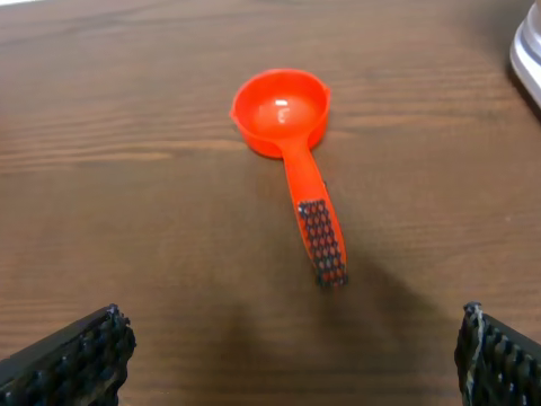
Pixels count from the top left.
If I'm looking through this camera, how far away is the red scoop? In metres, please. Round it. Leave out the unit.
0.22
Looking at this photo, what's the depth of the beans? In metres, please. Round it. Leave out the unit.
Beans not visible.
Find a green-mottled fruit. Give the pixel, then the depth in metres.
Not found.
